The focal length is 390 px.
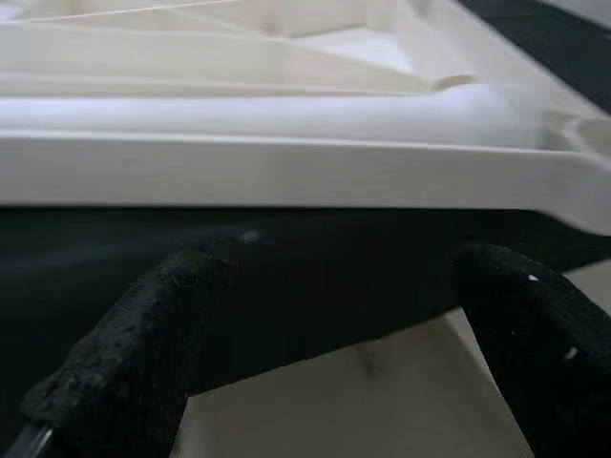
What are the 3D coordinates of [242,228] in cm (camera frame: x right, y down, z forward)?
(-2.3, 0.0, 14.0)

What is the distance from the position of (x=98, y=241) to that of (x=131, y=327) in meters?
0.08

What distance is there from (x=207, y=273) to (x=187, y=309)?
0.040ft

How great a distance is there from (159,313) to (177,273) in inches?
0.46

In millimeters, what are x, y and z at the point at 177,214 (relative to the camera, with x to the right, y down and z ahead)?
(-47, -6, 139)

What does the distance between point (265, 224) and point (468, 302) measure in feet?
0.24

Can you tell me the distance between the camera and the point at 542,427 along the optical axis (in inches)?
2.63

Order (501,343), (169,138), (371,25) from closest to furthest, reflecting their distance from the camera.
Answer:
(501,343), (169,138), (371,25)

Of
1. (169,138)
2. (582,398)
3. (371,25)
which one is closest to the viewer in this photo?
(582,398)

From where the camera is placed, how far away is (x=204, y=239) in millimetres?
136

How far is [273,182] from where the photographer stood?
0.446ft

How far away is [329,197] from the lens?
14.0 cm

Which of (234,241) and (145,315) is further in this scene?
(234,241)

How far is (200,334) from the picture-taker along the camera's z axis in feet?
0.28

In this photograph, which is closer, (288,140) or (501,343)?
(501,343)

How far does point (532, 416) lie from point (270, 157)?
10.0cm

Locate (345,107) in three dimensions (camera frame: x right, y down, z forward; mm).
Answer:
(14, -47, 147)

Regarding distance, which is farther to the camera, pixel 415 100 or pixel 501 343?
pixel 415 100

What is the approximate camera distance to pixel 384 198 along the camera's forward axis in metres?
0.14

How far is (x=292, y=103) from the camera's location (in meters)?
0.15

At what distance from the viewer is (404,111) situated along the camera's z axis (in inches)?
5.82

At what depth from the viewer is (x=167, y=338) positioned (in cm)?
6.8

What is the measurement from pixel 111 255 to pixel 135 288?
62mm
